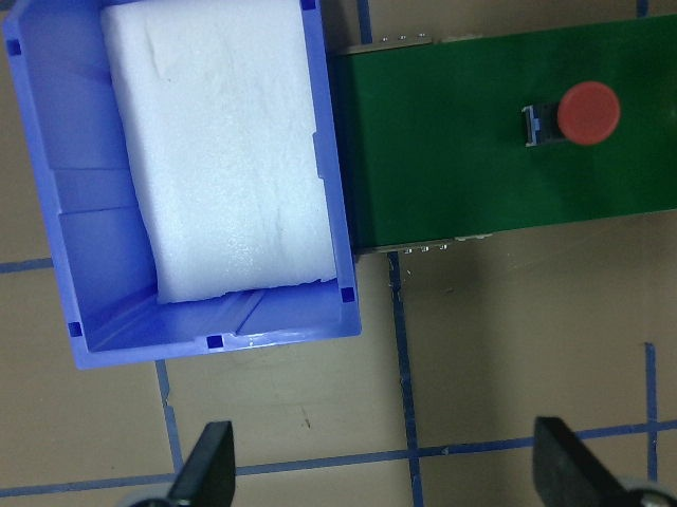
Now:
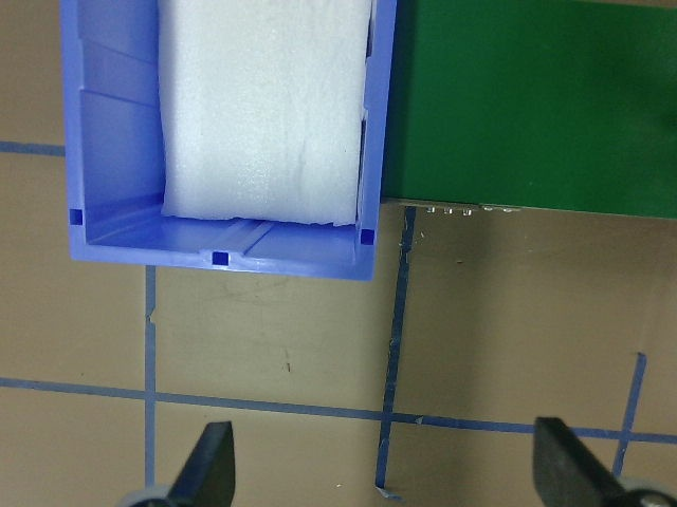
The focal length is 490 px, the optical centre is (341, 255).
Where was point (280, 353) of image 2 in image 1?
[297, 411]
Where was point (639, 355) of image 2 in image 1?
[646, 345]
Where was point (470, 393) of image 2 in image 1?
[489, 415]
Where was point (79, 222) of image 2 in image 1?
[79, 333]
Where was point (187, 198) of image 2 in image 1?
[179, 283]
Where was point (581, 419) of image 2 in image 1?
[606, 419]
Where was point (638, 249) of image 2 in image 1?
[619, 244]
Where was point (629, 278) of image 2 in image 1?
[618, 273]
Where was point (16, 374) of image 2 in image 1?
[50, 480]
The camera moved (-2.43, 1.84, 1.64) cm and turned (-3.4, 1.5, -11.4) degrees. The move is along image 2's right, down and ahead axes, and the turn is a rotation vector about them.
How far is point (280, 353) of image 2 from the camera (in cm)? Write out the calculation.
Same point in image 1: (297, 411)
Lens distortion: small
Without the rotation = (297, 411) rotated by (3.4, -1.5, 11.4) degrees = (258, 367)
Disparity in x = 258 − 280 = -22 px
Pixels from centre = 258 − 341 = -83 px
Depth = (focal length × move right − pixels from centre × move ahead) / disparity = (490 × (-2.43) − (-83) × 1.64) / (-22) = (-1190.7 − (-136.12)) / (-22) = -1054.58 / (-22) = 47.9 cm
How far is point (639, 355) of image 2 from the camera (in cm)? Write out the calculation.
Same point in image 1: (646, 345)
Lens distortion: small
Without the rotation = (646, 345) rotated by (3.4, -1.5, 11.4) degrees = (605, 370)
Disparity in x = 605 − 639 = -34 px
Pixels from centre = 605 − 341 = 264 px
Depth = (focal length × move right − pixels from centre × move ahead) / disparity = (490 × (-2.43) − 264 × 1.64) / (-34) = (-1190.7 − 432.96) / (-34) = -1623.66 / (-34) = 47.8 cm
